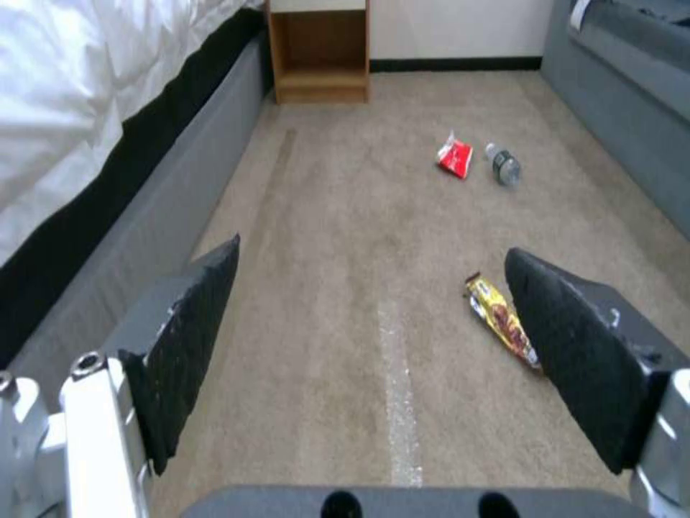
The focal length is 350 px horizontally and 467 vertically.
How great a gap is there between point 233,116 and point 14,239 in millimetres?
828

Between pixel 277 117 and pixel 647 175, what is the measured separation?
4.134ft

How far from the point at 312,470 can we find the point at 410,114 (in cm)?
115.7

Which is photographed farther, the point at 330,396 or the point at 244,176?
the point at 244,176

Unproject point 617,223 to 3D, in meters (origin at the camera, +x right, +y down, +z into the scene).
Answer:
(0.744, -0.071, 0.938)

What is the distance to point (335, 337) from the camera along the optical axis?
0.726 metres

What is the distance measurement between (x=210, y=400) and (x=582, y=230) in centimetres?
95.8

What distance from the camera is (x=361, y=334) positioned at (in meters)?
0.730

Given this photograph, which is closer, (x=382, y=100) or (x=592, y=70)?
(x=592, y=70)

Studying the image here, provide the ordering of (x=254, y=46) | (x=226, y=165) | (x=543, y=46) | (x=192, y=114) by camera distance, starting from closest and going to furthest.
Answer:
(x=192, y=114), (x=226, y=165), (x=254, y=46), (x=543, y=46)

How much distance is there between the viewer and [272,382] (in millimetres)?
661

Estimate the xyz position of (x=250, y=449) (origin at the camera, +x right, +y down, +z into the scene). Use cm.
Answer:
(-15.6, 23.9, 58.2)

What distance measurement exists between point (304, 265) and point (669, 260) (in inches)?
35.06

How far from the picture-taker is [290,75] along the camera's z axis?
155.8 centimetres

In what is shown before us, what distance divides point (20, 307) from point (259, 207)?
638mm

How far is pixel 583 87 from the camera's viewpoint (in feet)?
4.178

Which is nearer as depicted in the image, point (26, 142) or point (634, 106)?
point (26, 142)

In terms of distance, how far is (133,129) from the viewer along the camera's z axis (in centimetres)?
67.0

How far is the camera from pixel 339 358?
69.2 cm

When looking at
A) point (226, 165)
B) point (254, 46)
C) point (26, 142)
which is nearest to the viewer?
point (26, 142)

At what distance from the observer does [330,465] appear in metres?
0.562

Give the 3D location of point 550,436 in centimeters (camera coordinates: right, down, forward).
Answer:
(34.6, 22.4, 58.0)

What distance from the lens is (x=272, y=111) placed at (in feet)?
4.887
